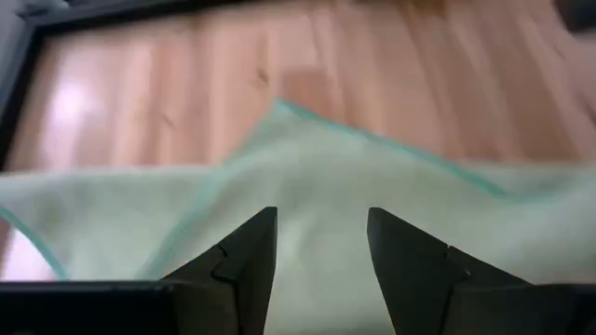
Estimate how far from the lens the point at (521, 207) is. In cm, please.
17.8cm.

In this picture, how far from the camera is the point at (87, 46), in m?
0.282m.

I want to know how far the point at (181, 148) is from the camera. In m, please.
0.226m.

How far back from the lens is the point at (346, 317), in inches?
6.7in.

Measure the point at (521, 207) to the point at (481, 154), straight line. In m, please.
0.039m.

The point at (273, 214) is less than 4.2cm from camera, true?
Nope.

